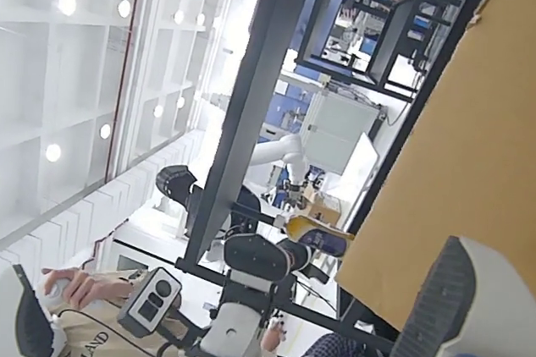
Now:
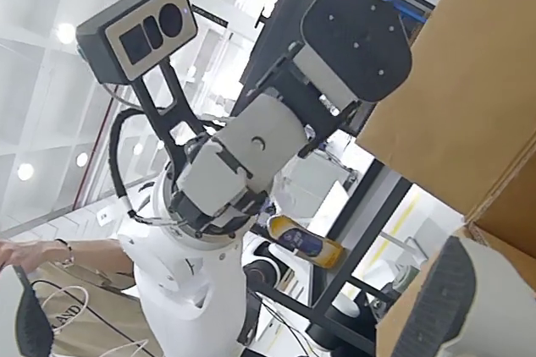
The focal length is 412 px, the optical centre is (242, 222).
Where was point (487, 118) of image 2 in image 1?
[523, 233]
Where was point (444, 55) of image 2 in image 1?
[458, 142]
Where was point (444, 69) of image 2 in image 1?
[458, 163]
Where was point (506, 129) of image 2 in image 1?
out of view
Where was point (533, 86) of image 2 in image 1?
out of view
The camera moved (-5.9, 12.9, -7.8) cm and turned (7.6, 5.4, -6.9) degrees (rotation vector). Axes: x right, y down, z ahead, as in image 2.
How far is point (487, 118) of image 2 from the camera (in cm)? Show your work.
In image 1: (523, 233)
Lens distortion: too large to triangulate
Depth: about 29.6 cm
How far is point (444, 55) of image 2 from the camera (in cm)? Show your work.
In image 1: (458, 142)
Lens distortion: too large to triangulate
Depth: about 30.6 cm
